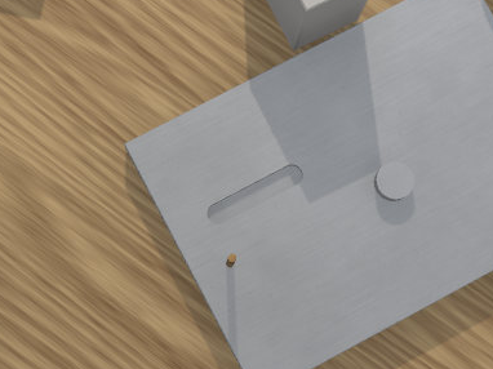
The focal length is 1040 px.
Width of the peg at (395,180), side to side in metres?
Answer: 0.020 m
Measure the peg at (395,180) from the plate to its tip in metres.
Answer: 0.008 m
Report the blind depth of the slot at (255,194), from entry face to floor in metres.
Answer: 0.003 m
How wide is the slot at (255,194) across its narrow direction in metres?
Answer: 0.012 m
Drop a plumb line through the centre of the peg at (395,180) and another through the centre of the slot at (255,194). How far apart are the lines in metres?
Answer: 0.075 m
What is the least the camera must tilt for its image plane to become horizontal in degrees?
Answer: 9°
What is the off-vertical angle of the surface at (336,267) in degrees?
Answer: 90°
